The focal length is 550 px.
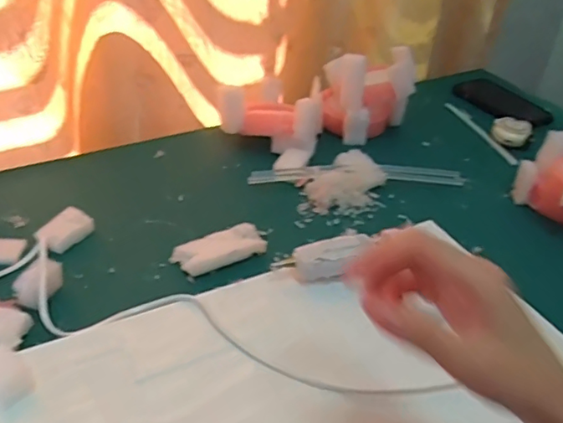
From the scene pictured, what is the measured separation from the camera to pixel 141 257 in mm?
549

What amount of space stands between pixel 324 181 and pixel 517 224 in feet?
0.77

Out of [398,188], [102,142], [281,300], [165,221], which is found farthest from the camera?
[102,142]

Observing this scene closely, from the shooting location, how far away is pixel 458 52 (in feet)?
3.33

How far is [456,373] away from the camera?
0.27 meters

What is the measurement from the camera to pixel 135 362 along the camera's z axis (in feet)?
1.42

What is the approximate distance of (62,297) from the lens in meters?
0.50

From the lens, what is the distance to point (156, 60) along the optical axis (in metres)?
0.73

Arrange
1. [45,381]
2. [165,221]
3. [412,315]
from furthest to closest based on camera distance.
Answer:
1. [165,221]
2. [45,381]
3. [412,315]

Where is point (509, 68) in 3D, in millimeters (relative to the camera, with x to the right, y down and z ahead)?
(517, -325, 1245)

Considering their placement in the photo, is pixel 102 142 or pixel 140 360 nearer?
pixel 140 360

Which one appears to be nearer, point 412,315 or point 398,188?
point 412,315

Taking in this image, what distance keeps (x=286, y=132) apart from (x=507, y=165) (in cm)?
29.6

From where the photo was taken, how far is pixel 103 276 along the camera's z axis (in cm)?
52.6

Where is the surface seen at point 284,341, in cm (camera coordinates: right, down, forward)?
(0.3, 10.8, 45.6)

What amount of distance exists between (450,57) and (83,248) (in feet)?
2.50

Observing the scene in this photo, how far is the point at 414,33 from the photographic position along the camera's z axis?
863mm

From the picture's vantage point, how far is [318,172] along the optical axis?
2.104 ft

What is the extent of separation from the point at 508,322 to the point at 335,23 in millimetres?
685

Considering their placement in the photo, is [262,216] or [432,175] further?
[432,175]

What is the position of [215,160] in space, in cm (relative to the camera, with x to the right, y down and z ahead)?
(-8.3, -6.4, 69.2)

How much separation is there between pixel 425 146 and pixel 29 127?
0.50 meters

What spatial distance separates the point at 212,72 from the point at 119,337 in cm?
40.2
